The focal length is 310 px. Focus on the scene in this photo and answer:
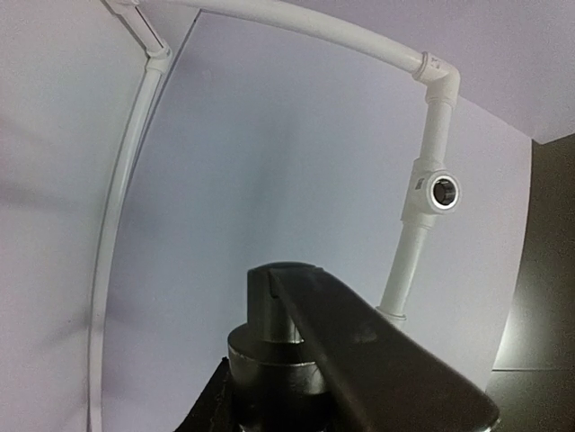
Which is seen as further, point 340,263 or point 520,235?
point 520,235

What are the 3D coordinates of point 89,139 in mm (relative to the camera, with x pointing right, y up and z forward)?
(-242, 98, 333)

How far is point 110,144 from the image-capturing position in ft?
1.291

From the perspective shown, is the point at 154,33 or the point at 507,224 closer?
the point at 154,33

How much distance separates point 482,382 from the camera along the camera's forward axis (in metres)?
0.605

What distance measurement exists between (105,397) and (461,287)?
81.8 centimetres

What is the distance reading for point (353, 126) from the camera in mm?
603

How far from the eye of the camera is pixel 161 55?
39.6 centimetres

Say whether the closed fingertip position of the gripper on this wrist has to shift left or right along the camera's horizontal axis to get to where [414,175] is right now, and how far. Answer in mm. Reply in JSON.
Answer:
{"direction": "right", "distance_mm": 122}

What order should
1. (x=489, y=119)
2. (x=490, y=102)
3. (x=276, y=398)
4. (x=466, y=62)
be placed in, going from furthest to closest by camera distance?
(x=489, y=119) → (x=490, y=102) → (x=466, y=62) → (x=276, y=398)

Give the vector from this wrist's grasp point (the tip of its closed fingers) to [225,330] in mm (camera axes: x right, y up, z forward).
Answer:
(-107, -164, 456)

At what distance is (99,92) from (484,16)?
61.5cm

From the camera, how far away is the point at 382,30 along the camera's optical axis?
1.704 feet

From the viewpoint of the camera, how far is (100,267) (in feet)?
1.416

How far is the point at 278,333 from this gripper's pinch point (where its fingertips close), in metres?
0.030

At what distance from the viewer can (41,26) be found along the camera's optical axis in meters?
0.180

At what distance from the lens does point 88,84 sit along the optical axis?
0.290 metres

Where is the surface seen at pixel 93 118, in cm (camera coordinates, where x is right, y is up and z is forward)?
(-23.5, 12.3, 32.8)

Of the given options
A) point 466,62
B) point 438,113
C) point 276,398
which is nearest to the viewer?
point 276,398

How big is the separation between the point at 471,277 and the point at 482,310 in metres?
0.096

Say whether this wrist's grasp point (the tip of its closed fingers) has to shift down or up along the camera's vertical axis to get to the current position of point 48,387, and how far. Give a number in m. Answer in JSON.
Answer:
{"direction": "down", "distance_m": 0.193}

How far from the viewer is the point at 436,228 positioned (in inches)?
23.95

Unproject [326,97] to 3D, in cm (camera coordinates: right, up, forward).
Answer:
(9.4, 24.3, 60.2)

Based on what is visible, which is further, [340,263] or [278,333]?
[340,263]

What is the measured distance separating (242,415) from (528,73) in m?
0.735

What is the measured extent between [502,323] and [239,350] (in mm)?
832

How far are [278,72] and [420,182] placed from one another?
455 mm
